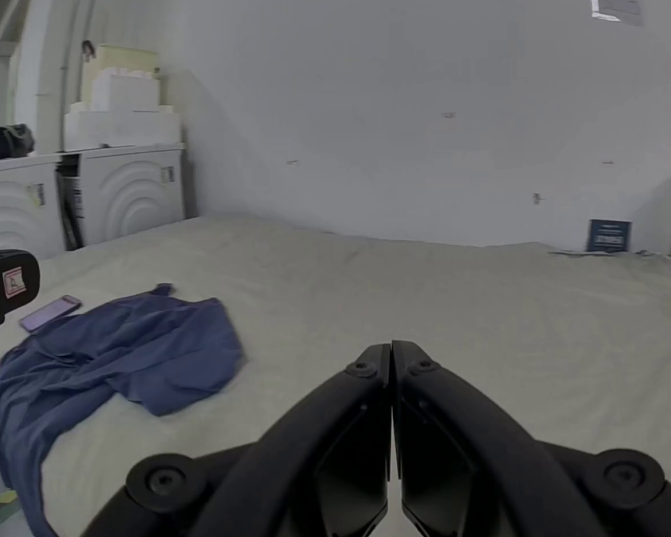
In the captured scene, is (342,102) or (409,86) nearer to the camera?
(409,86)

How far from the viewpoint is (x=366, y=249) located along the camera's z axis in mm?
1027

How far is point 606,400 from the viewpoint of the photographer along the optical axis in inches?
12.98

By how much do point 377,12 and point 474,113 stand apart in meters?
0.556

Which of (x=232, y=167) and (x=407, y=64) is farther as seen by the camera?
(x=232, y=167)

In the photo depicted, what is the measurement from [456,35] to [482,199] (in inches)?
24.31

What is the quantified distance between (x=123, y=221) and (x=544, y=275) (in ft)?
5.038

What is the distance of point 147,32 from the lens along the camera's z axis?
1468 mm

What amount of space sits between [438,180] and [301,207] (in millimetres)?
587

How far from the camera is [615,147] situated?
781 millimetres

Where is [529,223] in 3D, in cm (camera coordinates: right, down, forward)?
(69.2, -14.3, 101.0)

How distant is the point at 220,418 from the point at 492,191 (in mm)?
1058

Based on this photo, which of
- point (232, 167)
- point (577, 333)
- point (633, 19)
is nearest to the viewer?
point (577, 333)

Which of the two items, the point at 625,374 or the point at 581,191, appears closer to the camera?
the point at 625,374

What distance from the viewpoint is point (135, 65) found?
120.7 centimetres

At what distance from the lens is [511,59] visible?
83.5 centimetres

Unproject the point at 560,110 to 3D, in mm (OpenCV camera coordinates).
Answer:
(765, -524, 827)

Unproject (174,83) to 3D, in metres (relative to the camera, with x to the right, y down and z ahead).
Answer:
(-0.941, -0.948, 1.473)

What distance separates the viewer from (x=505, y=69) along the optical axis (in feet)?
2.813

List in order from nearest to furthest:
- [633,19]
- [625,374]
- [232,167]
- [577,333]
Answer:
[625,374], [577,333], [633,19], [232,167]

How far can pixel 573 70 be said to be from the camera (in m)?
0.752

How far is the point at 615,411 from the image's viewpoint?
0.307 meters

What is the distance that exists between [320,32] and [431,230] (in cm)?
92.1
